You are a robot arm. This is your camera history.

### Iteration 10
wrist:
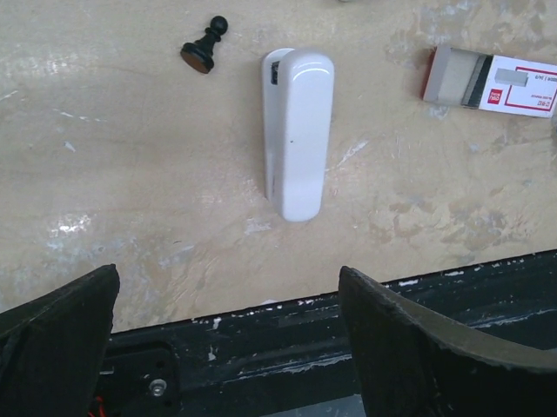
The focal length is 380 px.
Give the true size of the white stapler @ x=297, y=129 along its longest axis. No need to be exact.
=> About 4 inches.

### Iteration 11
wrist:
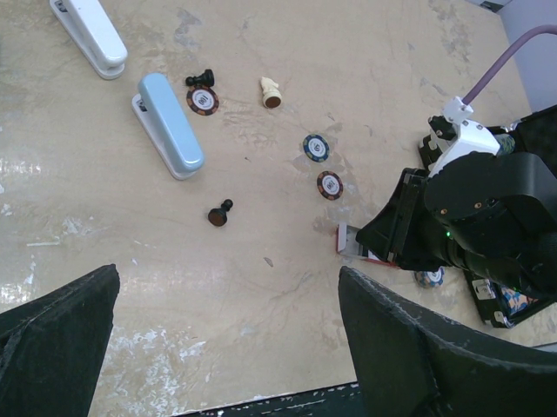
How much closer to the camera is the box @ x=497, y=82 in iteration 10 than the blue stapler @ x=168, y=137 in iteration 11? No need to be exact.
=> 4 inches.
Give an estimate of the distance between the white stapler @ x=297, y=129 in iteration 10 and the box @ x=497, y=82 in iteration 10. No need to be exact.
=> About 6 inches.
